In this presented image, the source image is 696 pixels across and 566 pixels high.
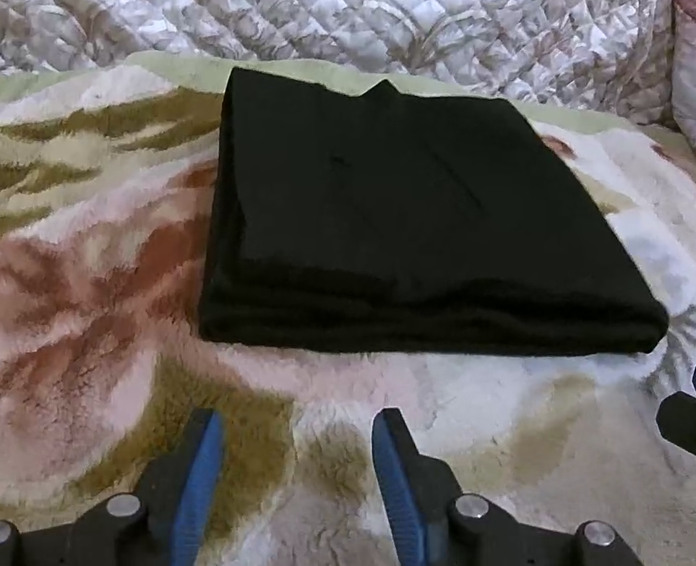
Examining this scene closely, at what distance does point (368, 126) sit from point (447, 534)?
0.21 meters

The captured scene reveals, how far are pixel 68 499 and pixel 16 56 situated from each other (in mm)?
458

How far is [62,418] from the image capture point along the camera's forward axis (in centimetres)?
12.6

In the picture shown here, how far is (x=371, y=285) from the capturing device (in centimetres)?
14.4

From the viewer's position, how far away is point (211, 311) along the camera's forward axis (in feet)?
0.47

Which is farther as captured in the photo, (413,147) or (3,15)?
(3,15)

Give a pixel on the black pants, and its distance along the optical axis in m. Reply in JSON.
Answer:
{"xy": [410, 227], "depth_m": 0.172}

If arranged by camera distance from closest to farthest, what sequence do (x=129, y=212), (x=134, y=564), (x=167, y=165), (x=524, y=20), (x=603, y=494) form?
(x=134, y=564) → (x=603, y=494) → (x=129, y=212) → (x=167, y=165) → (x=524, y=20)

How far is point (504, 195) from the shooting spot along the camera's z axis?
8.31 inches

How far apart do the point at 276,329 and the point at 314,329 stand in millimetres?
13

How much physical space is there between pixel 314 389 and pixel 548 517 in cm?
9.2

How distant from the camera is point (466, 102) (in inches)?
10.87

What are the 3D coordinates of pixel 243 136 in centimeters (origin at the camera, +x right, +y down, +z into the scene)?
(-4.5, -6.6, 18.7)

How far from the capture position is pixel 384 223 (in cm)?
16.9

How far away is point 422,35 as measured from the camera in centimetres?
38.9

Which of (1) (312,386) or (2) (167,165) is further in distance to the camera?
(2) (167,165)

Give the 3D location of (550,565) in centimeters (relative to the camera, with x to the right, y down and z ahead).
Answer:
(3.9, 5.1, 6.4)

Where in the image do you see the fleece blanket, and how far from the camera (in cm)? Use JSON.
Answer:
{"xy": [12, 314], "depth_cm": 15.5}

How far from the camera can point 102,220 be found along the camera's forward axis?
0.674ft
